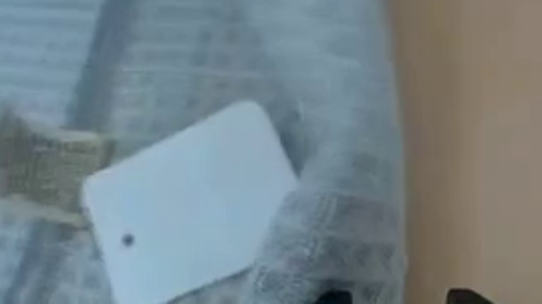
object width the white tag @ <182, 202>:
2 inches
